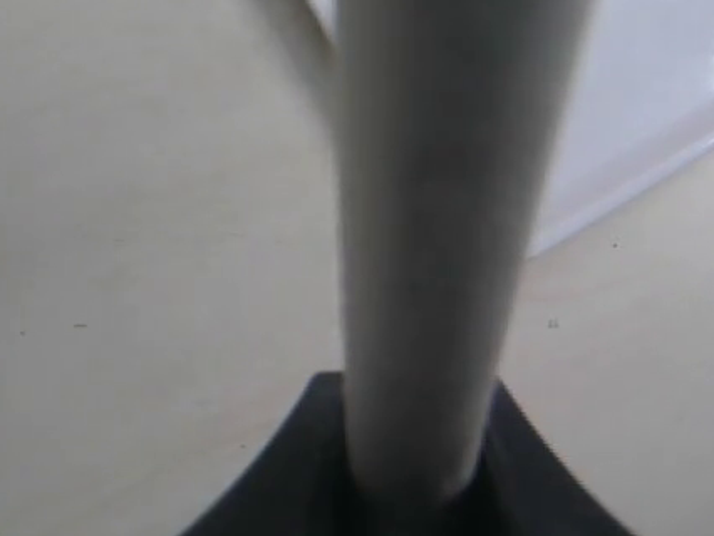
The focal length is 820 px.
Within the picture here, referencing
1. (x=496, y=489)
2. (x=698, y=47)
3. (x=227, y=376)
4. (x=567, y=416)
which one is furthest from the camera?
(x=698, y=47)

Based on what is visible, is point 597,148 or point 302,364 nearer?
point 302,364

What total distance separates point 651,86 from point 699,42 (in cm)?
3.3

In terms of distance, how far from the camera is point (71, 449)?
278 millimetres

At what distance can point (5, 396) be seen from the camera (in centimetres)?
27.6

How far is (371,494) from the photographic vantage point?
0.304 ft

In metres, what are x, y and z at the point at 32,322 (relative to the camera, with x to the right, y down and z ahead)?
(-0.106, 0.017, 0.281)

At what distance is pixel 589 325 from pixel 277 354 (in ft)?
0.401

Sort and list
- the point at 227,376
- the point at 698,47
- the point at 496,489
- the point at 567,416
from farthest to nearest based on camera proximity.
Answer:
the point at 698,47 > the point at 567,416 > the point at 227,376 > the point at 496,489

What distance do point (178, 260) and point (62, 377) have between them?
5.2 centimetres

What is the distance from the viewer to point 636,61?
0.341 meters

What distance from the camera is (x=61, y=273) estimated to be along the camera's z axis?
0.933ft

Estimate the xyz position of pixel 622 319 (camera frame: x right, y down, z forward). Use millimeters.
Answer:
(106, 20, 325)

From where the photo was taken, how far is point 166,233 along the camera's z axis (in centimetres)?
29.3

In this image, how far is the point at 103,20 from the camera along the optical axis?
29.8cm

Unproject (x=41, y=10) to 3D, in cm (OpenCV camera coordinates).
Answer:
(-11.1, -9.1, 29.4)

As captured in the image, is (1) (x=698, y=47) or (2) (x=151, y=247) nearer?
(2) (x=151, y=247)

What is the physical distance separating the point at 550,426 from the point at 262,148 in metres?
0.150

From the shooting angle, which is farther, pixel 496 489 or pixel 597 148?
pixel 597 148

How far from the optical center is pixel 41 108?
11.42 inches

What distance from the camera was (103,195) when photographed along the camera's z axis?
0.954 feet

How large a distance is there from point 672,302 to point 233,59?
198 mm

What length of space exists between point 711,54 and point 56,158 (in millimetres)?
270
